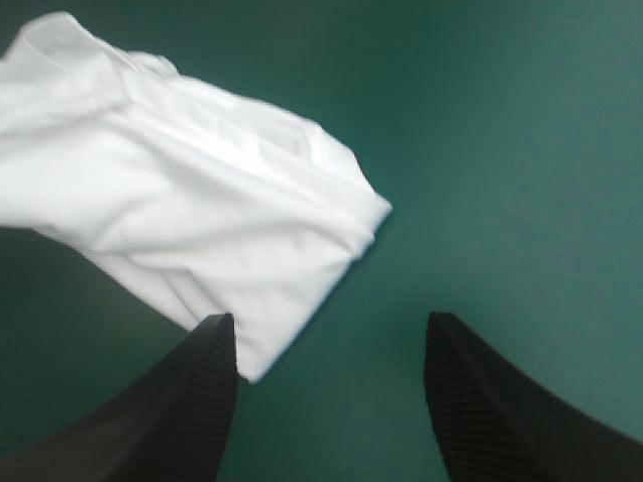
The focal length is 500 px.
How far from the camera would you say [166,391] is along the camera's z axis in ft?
0.279

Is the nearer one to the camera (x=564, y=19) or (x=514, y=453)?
(x=514, y=453)

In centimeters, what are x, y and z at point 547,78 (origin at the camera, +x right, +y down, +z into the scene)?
(13.4, -9.7, 29.4)

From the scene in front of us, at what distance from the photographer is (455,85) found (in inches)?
11.81

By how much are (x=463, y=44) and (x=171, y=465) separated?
0.962 ft

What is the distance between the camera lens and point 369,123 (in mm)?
310

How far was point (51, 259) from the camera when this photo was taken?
1.171 feet

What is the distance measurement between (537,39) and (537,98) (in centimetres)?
3.7

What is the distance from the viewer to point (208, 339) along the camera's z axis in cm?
10.4

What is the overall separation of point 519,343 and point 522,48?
173 mm

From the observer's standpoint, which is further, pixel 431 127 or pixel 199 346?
pixel 431 127

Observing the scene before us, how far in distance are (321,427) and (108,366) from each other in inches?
5.90

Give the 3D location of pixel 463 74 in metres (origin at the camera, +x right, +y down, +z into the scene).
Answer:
(0.086, -0.101, 0.300)

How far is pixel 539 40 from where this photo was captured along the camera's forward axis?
298 mm

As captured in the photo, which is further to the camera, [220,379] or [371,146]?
[371,146]

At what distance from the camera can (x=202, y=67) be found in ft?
1.122

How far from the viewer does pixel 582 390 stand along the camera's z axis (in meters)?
0.272
